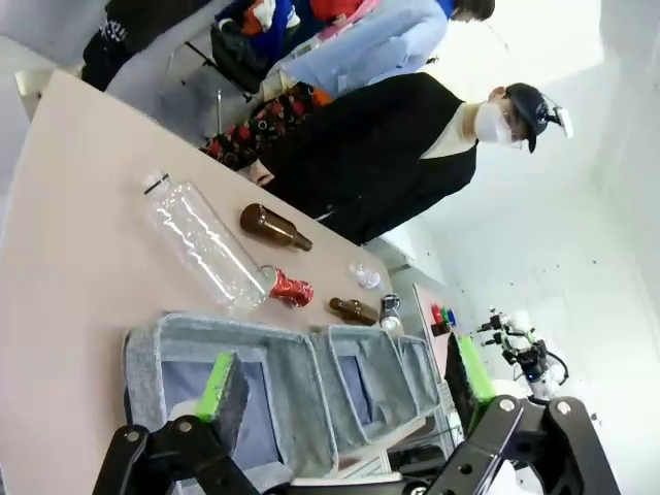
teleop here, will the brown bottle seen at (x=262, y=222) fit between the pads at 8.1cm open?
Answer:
yes
